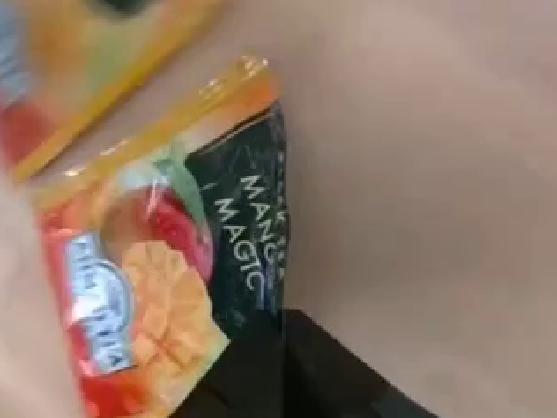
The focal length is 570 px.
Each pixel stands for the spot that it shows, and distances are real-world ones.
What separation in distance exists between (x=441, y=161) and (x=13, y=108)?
0.318 ft

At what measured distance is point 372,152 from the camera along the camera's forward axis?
0.11 metres

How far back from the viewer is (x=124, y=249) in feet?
0.39

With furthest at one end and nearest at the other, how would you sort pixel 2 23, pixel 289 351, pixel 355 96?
pixel 2 23 → pixel 355 96 → pixel 289 351

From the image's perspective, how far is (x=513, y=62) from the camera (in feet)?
0.32

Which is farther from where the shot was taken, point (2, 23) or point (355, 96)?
point (2, 23)

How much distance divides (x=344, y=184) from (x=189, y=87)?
3.7 centimetres

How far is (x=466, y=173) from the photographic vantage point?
0.10m

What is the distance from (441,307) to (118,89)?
0.259 ft

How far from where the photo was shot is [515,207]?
0.10m

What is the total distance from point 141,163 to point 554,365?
0.281 ft

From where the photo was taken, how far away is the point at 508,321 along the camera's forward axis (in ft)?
0.34

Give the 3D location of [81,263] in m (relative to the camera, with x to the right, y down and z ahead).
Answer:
(-0.044, 0.012, 0.124)

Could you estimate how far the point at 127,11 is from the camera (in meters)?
0.12

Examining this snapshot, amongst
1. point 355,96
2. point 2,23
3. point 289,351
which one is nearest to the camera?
point 289,351

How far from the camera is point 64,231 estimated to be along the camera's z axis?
12.6cm

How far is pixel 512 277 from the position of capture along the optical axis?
10.2cm

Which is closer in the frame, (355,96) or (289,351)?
(289,351)

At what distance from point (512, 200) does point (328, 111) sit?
3.5cm

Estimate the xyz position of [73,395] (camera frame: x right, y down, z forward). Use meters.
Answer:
(-0.053, 0.048, 0.141)

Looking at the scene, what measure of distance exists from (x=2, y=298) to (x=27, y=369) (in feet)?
0.07

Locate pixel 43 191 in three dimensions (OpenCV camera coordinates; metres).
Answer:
(-0.056, -0.004, 0.131)
